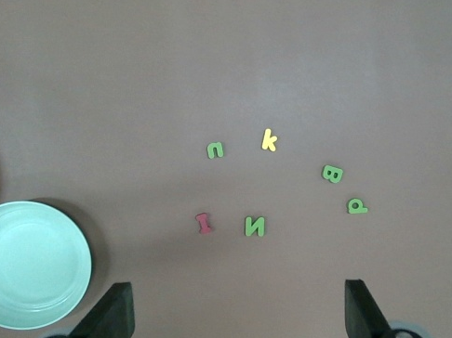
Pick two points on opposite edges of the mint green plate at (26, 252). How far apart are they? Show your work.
Physical size ≈ 19.8 cm
Edge pixels: (27, 201), (27, 329)
Apparent size = 329 - 201 = 128 px
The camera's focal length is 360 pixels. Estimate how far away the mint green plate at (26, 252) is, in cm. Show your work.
Depth = focal length · physical size / apparent size = 360 · 19.8 / 128 = 55.7 cm
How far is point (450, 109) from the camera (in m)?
0.60
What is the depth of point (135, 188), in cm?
57.5
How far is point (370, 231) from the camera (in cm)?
60.7
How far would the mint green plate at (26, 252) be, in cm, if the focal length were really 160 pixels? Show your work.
Depth = focal length · physical size / apparent size = 160 · 19.8 / 128 = 24.8 cm
